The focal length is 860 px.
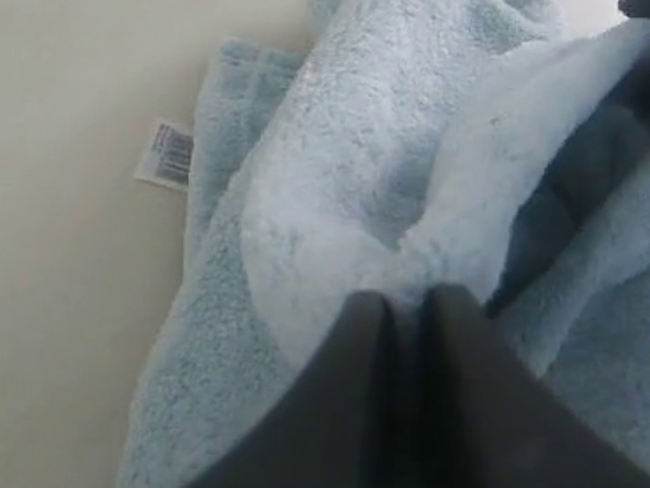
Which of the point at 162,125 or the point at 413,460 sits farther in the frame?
the point at 162,125

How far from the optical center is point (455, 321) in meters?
0.10

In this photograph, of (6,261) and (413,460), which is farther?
(6,261)

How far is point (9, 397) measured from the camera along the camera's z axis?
0.926 feet

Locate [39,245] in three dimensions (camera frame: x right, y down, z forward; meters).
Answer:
(-0.097, 0.000, 0.309)

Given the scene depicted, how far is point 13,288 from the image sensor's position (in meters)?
0.30

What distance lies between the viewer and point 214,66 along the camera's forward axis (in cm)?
35.0

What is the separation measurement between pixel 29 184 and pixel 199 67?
8.6cm

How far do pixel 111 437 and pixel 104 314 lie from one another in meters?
0.04

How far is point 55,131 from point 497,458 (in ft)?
0.95

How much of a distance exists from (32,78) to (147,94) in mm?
42

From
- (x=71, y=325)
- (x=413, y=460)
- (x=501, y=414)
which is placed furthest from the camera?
(x=71, y=325)

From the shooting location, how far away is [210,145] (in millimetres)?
326

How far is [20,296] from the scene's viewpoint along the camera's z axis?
298 mm

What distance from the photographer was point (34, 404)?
0.28m

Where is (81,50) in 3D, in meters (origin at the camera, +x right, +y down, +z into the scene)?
(-0.097, -0.078, 0.355)

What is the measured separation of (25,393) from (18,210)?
66 millimetres

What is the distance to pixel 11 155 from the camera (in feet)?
1.06

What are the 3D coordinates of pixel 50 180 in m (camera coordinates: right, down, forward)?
(-0.098, -0.023, 0.322)

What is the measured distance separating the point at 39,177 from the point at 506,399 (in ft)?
0.88

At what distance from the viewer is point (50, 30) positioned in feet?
1.17

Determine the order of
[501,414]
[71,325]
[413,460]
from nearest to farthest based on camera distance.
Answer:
[501,414]
[413,460]
[71,325]
